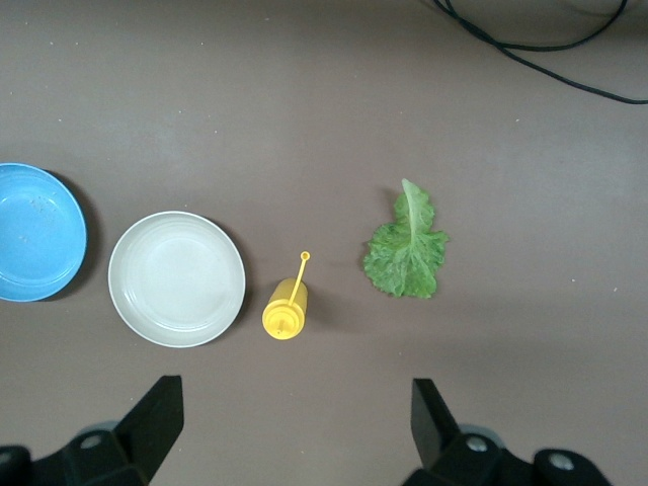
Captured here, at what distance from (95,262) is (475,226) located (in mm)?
566

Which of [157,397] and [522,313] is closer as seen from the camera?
[157,397]

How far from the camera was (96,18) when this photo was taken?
0.548m

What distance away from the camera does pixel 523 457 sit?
607 mm

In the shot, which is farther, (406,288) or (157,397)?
(406,288)

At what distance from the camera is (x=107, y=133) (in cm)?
56.3

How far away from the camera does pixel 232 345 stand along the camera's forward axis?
59.4 centimetres

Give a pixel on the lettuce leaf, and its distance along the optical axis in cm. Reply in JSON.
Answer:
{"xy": [407, 248], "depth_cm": 55.5}

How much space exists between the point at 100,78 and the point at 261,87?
232 millimetres

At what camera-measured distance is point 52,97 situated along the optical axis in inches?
22.02

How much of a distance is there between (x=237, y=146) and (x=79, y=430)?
50.9 centimetres

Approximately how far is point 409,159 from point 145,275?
1.389 feet

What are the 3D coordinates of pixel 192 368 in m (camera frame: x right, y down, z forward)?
(-0.205, 0.189, 0.598)

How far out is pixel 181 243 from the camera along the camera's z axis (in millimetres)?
574

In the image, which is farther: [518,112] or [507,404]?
[507,404]

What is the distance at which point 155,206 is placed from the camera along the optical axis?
1.881ft

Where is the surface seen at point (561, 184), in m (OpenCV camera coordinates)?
(0.341, -0.087, 0.564)

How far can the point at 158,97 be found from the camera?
0.558m
